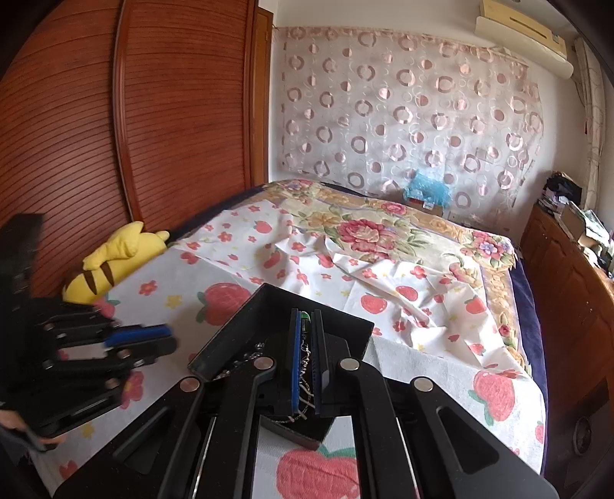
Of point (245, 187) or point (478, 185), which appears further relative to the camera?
point (478, 185)

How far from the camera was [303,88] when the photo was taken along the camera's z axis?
1.671m

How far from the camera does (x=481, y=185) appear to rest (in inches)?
55.68

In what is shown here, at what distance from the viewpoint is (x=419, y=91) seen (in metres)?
1.299

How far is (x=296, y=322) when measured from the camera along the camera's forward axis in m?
0.110

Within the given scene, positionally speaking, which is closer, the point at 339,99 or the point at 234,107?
the point at 234,107

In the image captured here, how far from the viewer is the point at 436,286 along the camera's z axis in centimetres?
71.5

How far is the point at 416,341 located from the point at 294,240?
0.582 m

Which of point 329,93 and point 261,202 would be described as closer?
point 261,202

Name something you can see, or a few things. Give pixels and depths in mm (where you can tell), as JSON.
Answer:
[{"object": "box", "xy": [246, 337], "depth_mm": 243}, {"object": "wooden wardrobe", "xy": [115, 135]}]

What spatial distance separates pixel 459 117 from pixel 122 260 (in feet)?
6.910

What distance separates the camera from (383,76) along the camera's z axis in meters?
1.350

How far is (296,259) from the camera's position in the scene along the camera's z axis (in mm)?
721

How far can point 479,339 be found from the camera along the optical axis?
45.4cm

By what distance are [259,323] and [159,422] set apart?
0.216 m

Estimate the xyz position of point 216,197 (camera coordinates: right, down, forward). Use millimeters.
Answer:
(-450, -305, 1099)

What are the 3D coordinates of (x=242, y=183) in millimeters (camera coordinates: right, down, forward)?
(-357, -421, 1246)

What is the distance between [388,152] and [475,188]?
77.9 cm
